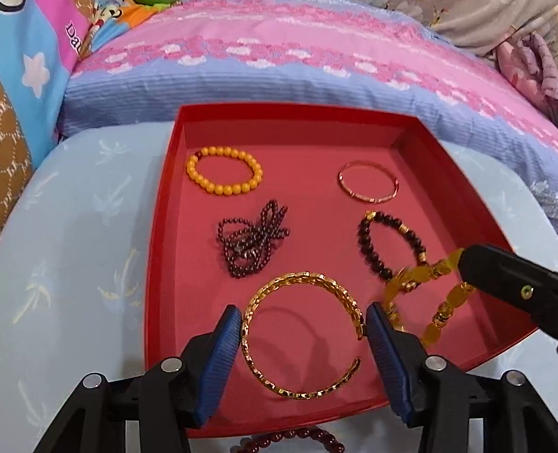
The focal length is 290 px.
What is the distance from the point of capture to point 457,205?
0.217 meters

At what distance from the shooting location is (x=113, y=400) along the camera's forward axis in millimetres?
64

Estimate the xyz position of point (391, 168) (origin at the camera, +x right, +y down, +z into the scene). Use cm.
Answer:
(11.6, -6.1, 27.5)

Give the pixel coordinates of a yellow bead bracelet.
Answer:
(436, 300)

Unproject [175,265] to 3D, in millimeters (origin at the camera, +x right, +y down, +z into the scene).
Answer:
(-71, 26, 184)

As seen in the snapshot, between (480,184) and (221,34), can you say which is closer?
(480,184)

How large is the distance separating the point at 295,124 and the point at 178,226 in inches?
5.60

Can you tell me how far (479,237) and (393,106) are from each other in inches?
8.72

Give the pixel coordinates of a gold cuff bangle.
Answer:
(301, 337)

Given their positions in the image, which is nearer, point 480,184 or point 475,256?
point 475,256

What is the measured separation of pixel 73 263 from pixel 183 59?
29.3cm

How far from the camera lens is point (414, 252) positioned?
211 mm

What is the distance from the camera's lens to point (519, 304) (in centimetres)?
7.6

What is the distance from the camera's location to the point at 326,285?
13.3 centimetres

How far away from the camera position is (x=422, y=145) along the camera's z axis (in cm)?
26.0

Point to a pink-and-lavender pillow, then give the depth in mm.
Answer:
[301, 54], 374 mm

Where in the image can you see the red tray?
(162, 258)

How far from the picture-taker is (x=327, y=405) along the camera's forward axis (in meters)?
0.137

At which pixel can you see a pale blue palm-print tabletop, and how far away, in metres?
(69, 258), 0.177 metres

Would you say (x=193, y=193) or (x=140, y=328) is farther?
(x=193, y=193)

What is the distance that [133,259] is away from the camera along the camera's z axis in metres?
0.185

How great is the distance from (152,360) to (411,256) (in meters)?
0.194
